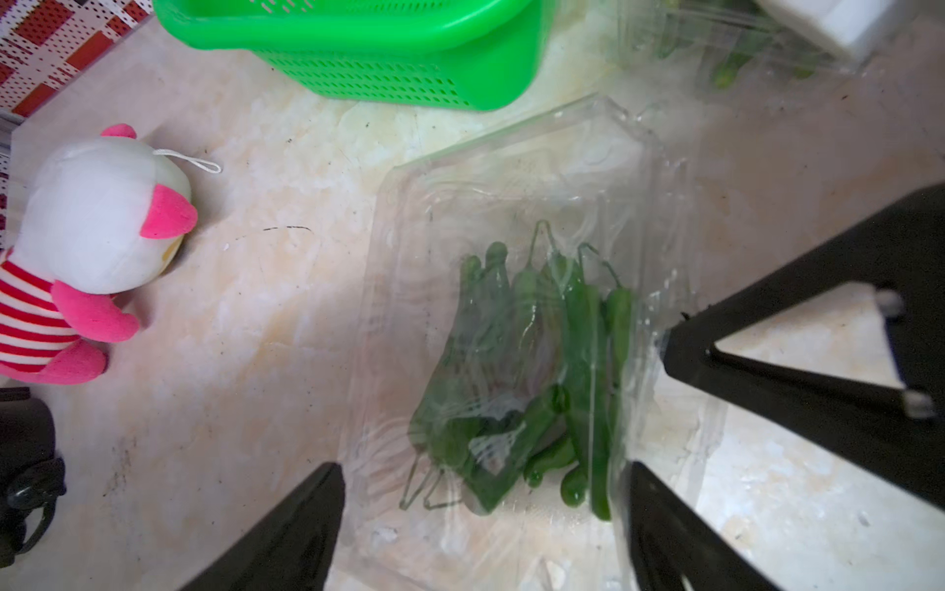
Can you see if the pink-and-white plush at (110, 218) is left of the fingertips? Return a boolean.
True
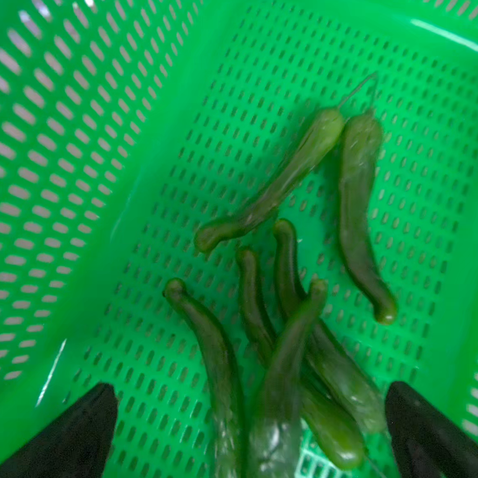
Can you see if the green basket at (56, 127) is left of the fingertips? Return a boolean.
True
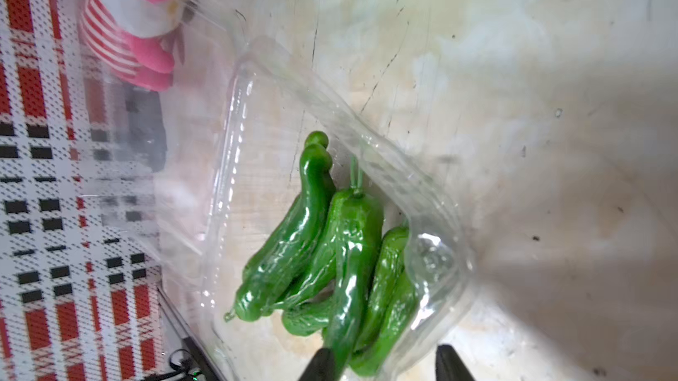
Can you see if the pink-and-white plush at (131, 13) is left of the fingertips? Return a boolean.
True
